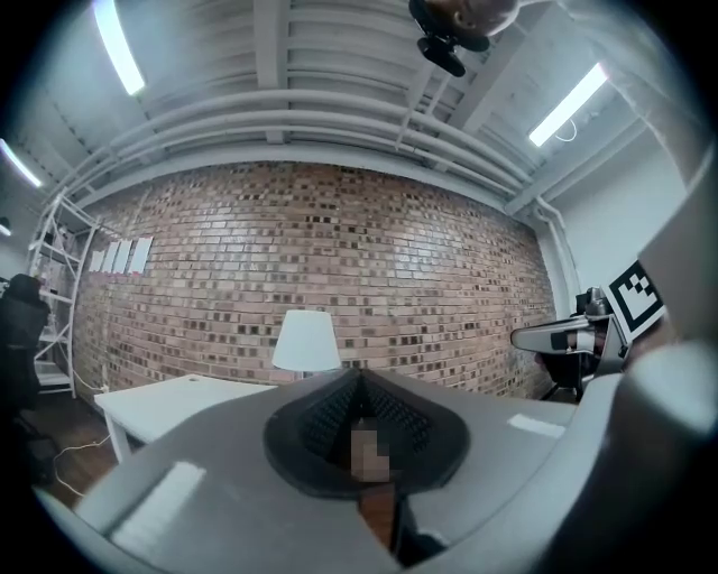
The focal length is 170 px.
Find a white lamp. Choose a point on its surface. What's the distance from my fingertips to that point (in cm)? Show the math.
Where the fingertips would meet: at (369, 363), depth ≈ 11.0 cm
White lamp: at (307, 343), depth ≈ 44.8 cm
Forward = object depth - fingertip depth = 44.8 - 11.0 = 33.8 cm
Right of the fingertips ≈ -14.8 cm
Down from the fingertips ≈ 10.8 cm
Straight-line distance = √(forward² + right² + down²) = √(33.8² + (-14.8)² + 10.8²) = 38.4 cm
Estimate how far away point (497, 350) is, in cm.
112.4
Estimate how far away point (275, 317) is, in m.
0.875
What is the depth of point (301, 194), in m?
1.118
